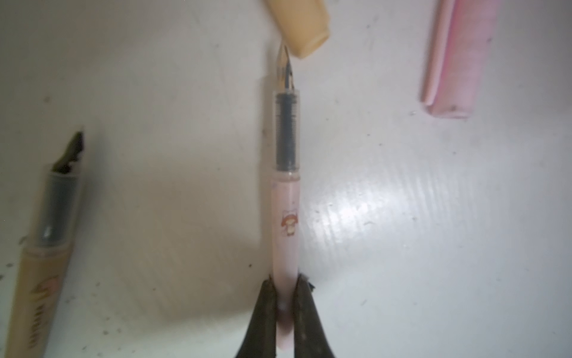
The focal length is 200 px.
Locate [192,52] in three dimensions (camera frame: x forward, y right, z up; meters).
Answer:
(0.071, -0.033, 0.042)

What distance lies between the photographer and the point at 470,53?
7.4 centimetres

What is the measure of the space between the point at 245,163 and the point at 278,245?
3.6 centimetres

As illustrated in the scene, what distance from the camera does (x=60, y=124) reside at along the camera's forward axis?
0.071m

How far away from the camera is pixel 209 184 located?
82 millimetres

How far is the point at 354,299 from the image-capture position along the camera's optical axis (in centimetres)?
10.3

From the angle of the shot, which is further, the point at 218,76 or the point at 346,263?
the point at 346,263

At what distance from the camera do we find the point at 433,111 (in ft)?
0.274

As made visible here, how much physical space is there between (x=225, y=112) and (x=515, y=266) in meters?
0.171

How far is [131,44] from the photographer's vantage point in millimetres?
68

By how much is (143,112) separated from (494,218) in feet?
0.549

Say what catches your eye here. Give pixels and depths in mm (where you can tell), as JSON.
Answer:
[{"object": "tan pen", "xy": [40, 263]}, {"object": "pale pink pen", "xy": [286, 217], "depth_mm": 82}]

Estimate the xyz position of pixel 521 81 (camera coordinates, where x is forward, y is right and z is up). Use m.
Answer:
(0.088, 0.104, 0.040)

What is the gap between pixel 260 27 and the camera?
0.071 meters

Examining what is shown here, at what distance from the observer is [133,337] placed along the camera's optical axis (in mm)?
93

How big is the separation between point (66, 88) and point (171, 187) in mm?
46

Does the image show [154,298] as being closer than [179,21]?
No
